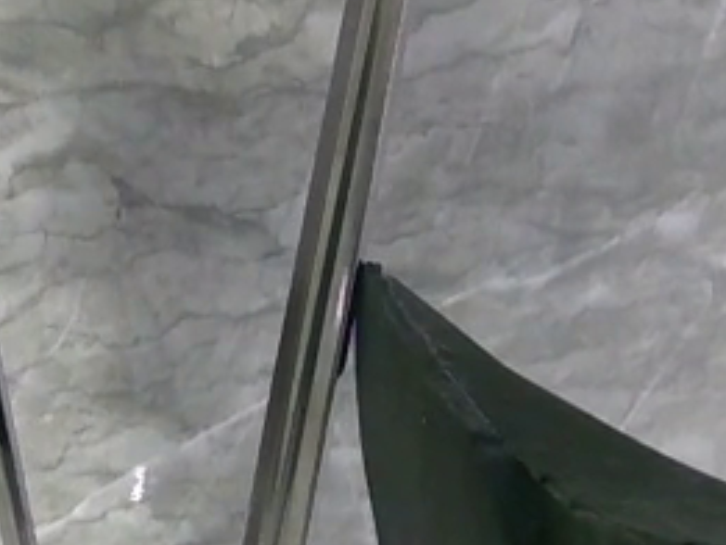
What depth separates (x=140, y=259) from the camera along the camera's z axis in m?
0.191

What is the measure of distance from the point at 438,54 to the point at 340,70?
1.7 cm

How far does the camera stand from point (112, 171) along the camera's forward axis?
0.600 ft

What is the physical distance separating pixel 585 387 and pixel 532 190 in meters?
0.044

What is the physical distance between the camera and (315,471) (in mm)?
217

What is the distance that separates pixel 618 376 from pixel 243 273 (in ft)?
0.263

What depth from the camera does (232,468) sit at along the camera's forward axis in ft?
0.697

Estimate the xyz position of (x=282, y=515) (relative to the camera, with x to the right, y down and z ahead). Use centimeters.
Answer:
(-1.6, 4.7, 21.9)

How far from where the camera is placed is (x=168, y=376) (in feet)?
0.659

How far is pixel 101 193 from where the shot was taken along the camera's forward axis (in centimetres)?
18.4

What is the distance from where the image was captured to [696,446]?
241 millimetres

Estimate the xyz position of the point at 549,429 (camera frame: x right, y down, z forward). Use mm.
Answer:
(15, 13, 96)

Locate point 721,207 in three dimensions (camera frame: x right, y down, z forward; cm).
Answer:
(6.7, -1.3, 22.0)

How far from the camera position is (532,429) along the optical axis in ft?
0.315

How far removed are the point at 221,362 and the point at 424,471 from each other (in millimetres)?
101

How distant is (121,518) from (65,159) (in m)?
0.073

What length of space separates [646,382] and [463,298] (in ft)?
0.147

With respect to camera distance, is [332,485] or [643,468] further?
[332,485]

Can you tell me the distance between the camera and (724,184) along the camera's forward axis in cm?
21.8
